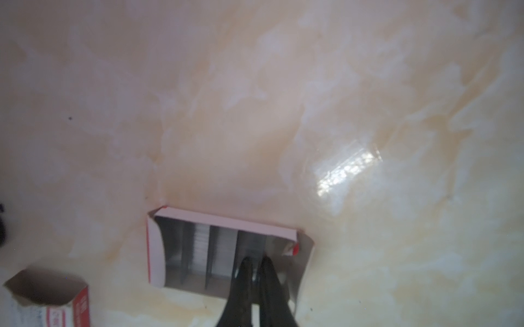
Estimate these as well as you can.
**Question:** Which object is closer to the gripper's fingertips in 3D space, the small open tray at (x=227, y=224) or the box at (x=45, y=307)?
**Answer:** the small open tray

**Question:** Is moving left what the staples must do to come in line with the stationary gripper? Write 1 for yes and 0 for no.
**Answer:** 0

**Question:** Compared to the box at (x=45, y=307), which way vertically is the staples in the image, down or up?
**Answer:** up

